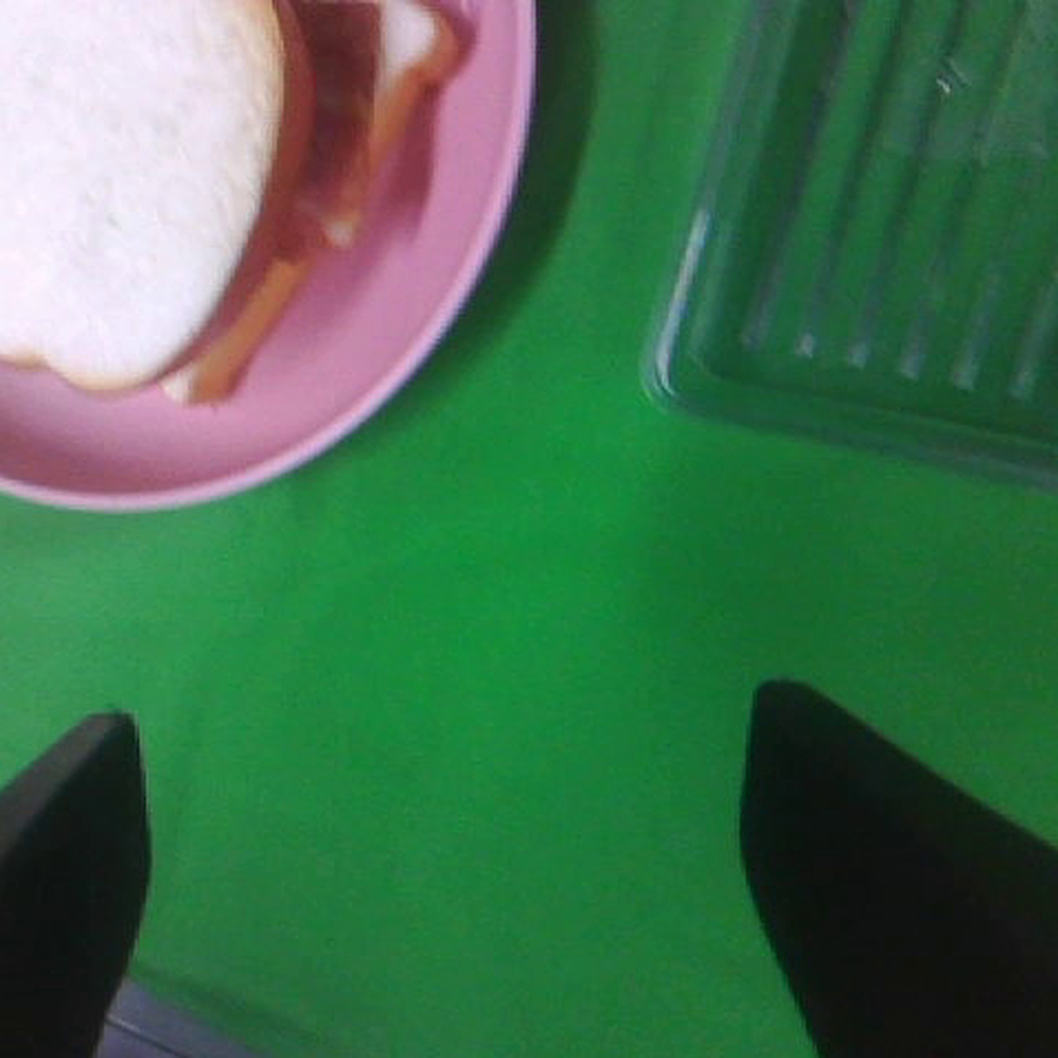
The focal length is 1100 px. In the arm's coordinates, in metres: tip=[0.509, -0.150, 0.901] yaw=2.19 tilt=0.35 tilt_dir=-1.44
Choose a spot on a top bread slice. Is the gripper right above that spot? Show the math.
Top bread slice: at (52, 175)
Going straight down, the gripper lands at: (609, 497)
Offset right in the image ≈ -0.122 m
Offset up in the image ≈ 0.072 m
Image right, in the arm's axes = (cos(yaw), sin(yaw)) = (cos(2.19), sin(2.19)) = (-0.580, 0.814)
Image up, in the arm's axes = (-sin(yaw), cos(yaw)) = (-0.814, -0.580)
Move = offset right * image right + offset up * image up = -0.122 * (-0.580, 0.814) + 0.072 * (-0.814, -0.580) = (0.012, -0.141) m
Goal = tip + move = (0.509, -0.150) + (0.012, -0.141) = (0.521, -0.291) m
Length of the move = sqrt(0.012^2 + (-0.141)^2) = 0.142 m
Lined up (within 0.02 m)? 0.142 >= 0.02, so no
